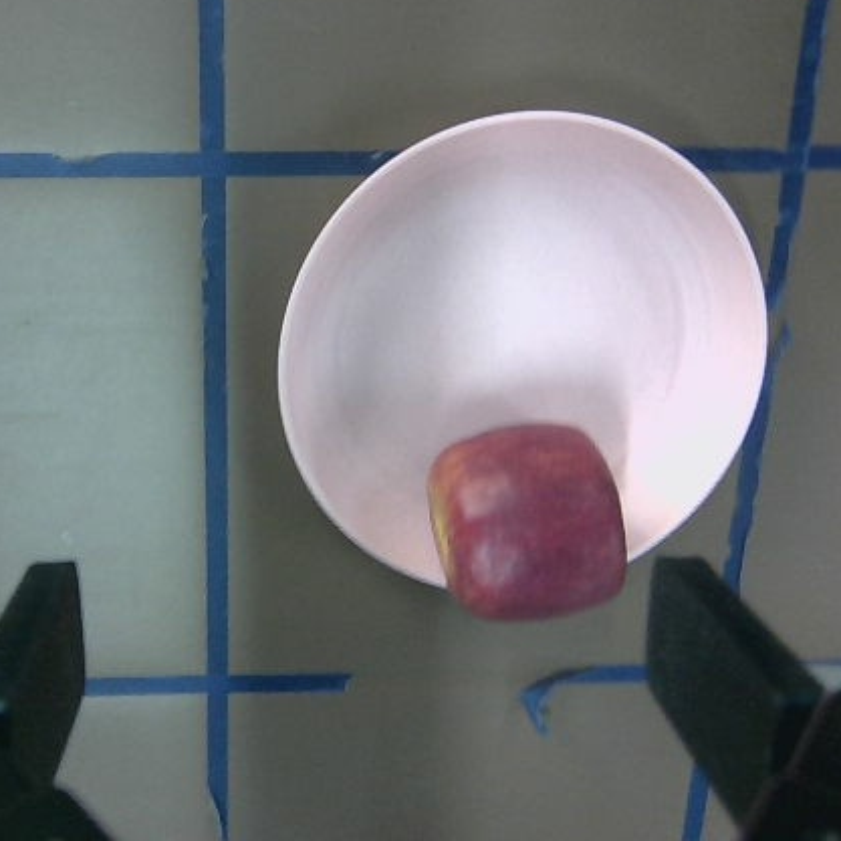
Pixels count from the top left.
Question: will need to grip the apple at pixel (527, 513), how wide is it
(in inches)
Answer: About 2.8in

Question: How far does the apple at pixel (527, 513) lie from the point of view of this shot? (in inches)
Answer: About 13.8in

